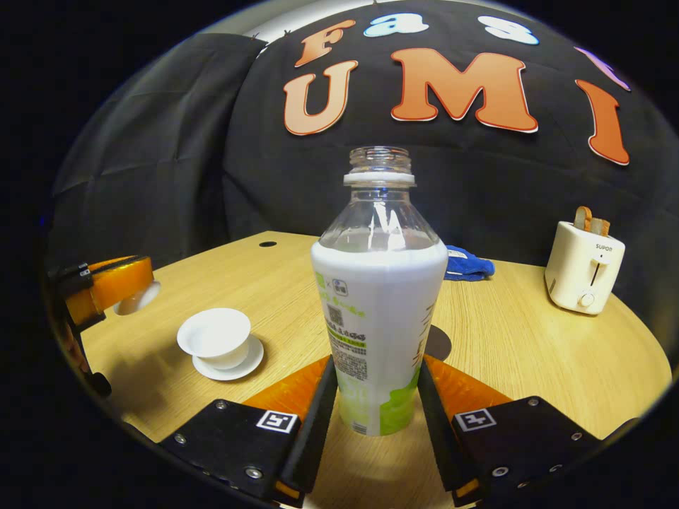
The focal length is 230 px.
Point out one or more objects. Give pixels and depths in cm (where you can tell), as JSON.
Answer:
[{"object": "white toaster", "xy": [583, 264]}, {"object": "teacup", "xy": [214, 337]}, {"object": "wooden bench", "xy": [542, 354], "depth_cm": 17.0}, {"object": "water bottle", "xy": [378, 312]}]

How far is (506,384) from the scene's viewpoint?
0.15m

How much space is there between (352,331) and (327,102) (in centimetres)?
69.6

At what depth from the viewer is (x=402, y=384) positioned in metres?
0.10

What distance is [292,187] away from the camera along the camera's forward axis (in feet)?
2.18

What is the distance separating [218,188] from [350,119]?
2.054 ft

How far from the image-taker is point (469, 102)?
334mm

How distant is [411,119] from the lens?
1.402ft

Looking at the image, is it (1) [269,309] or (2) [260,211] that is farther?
(2) [260,211]

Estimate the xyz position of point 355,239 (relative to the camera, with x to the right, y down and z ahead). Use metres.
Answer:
(0.006, -0.006, 0.081)

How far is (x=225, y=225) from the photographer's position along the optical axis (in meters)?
0.89

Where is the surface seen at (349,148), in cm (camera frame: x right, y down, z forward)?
(1.6, -31.8, 53.9)

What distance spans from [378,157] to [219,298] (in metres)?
0.39

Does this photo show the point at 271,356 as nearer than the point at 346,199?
Yes

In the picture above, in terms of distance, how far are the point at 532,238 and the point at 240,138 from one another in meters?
1.05

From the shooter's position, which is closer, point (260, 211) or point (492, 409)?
point (492, 409)

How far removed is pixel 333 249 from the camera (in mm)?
82

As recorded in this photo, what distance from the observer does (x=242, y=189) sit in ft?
2.59
